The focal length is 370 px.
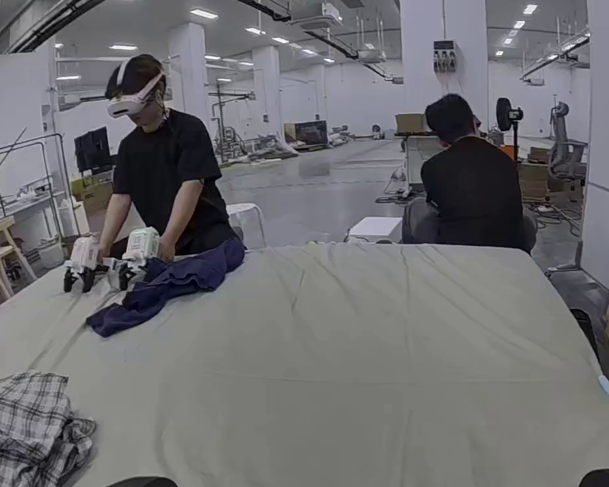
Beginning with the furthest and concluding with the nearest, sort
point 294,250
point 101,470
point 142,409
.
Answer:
1. point 294,250
2. point 142,409
3. point 101,470

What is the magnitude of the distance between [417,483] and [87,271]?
1307mm

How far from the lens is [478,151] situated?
1388 millimetres

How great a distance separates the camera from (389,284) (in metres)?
0.900

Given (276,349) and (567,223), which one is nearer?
(276,349)

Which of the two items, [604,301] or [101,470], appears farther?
[604,301]

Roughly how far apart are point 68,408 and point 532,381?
749 millimetres

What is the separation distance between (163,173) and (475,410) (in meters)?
1.434

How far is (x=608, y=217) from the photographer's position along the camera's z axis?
1431mm

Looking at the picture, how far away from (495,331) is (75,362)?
932mm

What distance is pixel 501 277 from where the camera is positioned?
2.830 feet

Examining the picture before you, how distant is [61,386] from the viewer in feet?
1.620

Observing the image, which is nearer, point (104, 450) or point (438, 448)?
point (438, 448)

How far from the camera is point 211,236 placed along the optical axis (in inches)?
60.58

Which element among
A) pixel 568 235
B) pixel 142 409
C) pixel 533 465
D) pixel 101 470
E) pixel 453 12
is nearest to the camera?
pixel 533 465

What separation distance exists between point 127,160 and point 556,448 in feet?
5.655

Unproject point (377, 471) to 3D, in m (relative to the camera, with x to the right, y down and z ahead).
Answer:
(0.081, 0.278, 0.391)

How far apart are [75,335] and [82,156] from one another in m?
8.636

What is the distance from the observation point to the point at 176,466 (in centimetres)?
44.5

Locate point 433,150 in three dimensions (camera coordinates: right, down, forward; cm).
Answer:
(142.3, -109.5, 400.7)

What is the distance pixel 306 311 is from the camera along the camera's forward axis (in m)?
0.829

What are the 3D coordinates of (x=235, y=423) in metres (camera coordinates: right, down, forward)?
(-0.115, 0.266, 0.520)

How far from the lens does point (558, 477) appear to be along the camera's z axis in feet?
1.012
